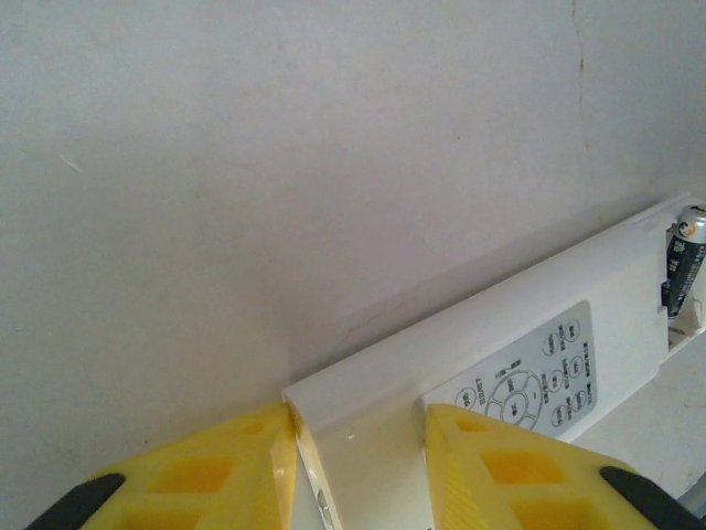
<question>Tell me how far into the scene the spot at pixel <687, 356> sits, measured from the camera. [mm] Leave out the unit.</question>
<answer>186</answer>
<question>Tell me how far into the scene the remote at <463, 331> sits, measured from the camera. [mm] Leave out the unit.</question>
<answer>103</answer>
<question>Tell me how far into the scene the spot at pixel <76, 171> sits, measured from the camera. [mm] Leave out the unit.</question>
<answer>72</answer>
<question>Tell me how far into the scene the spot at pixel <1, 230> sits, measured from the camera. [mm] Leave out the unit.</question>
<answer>69</answer>
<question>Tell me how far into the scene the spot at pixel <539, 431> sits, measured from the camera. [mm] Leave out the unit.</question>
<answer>115</answer>
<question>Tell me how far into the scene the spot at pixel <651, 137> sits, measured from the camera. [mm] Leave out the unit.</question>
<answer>148</answer>
